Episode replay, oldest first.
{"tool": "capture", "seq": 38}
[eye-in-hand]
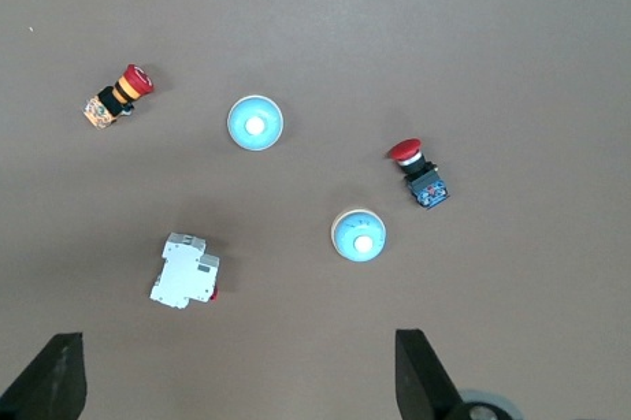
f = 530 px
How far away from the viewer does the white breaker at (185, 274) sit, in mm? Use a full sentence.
In this image, the depth of the white breaker at (185, 274) is roughly 609 millimeters.
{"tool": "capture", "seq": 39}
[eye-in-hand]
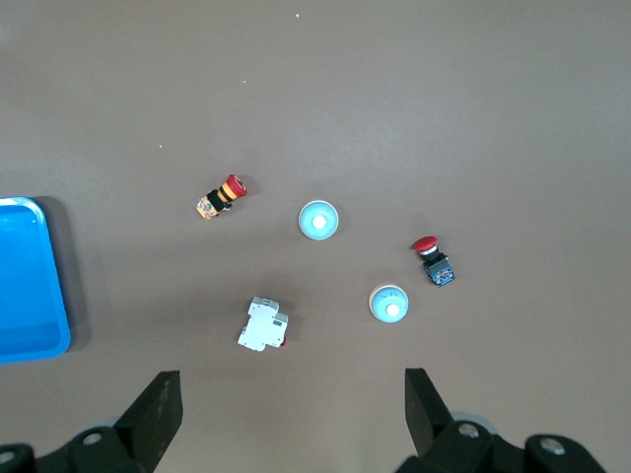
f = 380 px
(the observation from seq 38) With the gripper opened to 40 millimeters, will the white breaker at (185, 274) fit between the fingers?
no
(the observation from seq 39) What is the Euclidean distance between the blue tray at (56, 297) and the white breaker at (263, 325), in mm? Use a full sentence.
The straight-line distance between the blue tray at (56, 297) and the white breaker at (263, 325) is 331 millimeters.
